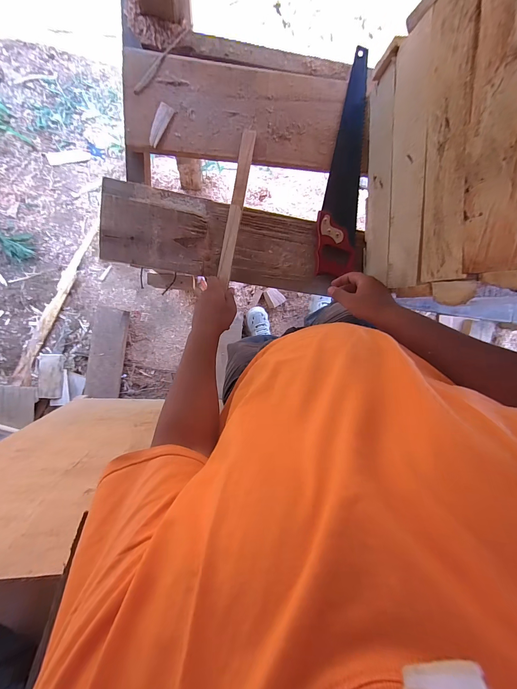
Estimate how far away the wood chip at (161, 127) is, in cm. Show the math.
Edges: (170, 106), (150, 146)
True span ≈ 8.7 cm
Apparent span = √((170 − 150)² + (146 − 106)²) = 45 px
Focal length ≈ 290 px
Depth = focal length × true span / apparent span = 290 × 8.7 / 45 = 56.1 cm
